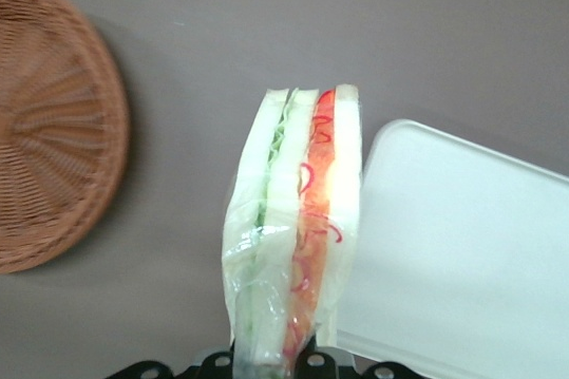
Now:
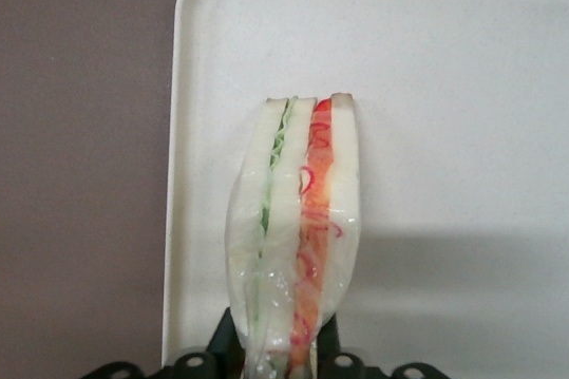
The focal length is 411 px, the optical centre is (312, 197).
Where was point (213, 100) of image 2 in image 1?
[379, 182]
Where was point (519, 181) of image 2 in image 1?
[507, 257]
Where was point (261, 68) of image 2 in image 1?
[405, 173]
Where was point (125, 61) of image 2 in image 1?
hidden
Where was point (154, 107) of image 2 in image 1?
hidden
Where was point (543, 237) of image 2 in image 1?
[510, 285]
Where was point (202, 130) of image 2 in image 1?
[369, 194]
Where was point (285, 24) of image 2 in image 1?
[423, 156]
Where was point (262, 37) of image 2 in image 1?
[410, 159]
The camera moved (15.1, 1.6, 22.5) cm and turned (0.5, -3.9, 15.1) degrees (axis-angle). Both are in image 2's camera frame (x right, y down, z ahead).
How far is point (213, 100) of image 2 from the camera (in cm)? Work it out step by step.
In image 1: (379, 182)
Lens distortion: small
Corrected for the turn = (379, 182) rotated by (-0.5, 3.9, -15.1) degrees = (402, 165)
Disparity in x = 402 − 213 = 189 px
Pixels from centre = 402 − 312 = 90 px
Depth = (focal length × move right − pixels from centre × move ahead) ÷ disparity = (411 × 15.1 − 90 × 22.5) ÷ 189 = (6206.1 − 2025) ÷ 189 = 4181.1 ÷ 189 = 22.1 cm
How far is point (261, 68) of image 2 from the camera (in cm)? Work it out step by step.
In image 1: (405, 173)
Lens distortion: small
Corrected for the turn = (405, 173) rotated by (-0.5, 3.9, -15.1) degrees = (425, 149)
Disparity in x = 425 − 261 = 164 px
Pixels from centre = 425 − 312 = 113 px
Depth = (focal length × move right − pixels from centre × move ahead) ÷ disparity = (411 × 15.1 − 113 × 22.5) ÷ 164 = (6206.1 − 2542.5) ÷ 164 = 3663.6 ÷ 164 = 22.3 cm
